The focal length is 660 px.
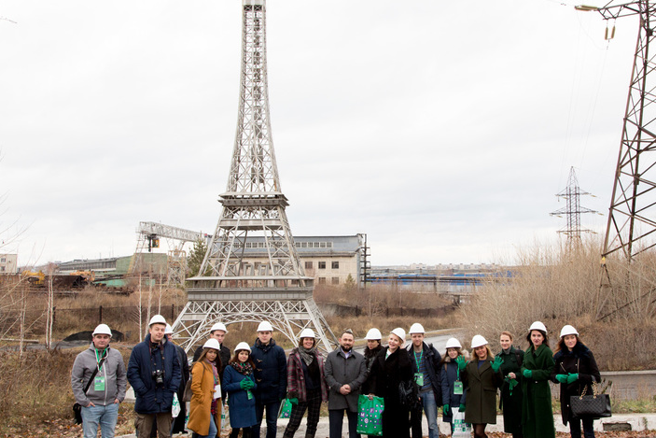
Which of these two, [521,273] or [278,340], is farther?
[278,340]

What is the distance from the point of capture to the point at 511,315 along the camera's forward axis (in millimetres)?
33953

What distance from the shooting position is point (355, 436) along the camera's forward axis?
9.32 m

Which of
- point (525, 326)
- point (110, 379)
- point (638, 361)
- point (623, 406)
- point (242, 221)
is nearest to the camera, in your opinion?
point (110, 379)

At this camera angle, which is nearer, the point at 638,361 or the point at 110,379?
the point at 110,379

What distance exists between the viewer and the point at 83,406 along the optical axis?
8468 millimetres

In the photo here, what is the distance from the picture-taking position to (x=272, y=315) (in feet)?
151

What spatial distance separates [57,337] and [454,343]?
1866 inches

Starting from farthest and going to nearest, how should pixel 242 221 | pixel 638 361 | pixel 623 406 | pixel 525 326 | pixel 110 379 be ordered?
pixel 242 221 > pixel 525 326 > pixel 638 361 > pixel 623 406 > pixel 110 379

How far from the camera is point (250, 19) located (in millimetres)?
51507

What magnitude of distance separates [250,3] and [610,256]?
107 ft

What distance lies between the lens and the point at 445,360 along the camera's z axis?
9.32 m

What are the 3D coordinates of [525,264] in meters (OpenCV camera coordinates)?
(11.79, 2.73, 38.92)

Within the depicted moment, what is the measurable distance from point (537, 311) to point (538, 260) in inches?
246

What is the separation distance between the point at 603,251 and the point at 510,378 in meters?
21.6

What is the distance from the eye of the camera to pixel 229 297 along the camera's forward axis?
47.2 metres

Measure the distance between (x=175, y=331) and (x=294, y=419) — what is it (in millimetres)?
36716

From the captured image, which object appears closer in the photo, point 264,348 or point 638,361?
point 264,348

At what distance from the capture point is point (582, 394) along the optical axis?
310 inches

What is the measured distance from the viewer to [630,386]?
20054 mm

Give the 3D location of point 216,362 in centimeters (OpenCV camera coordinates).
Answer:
(-160, 207, 967)

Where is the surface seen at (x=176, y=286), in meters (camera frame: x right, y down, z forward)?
(-15.46, 6.90, 68.95)

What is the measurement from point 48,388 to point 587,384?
1224 centimetres
